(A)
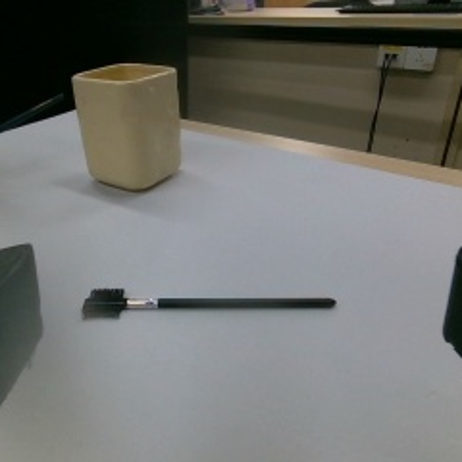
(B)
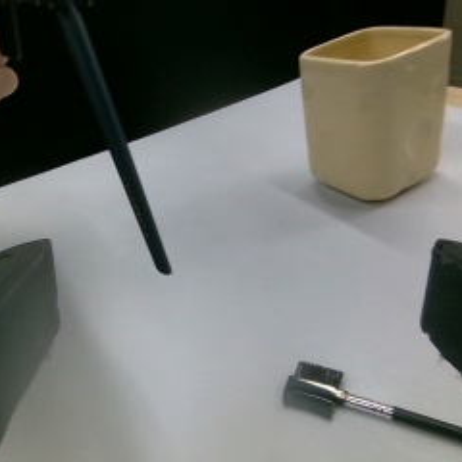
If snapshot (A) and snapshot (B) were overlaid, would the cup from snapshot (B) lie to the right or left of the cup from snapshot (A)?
right
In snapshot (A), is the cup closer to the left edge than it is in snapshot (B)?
yes
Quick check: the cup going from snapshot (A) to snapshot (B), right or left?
right
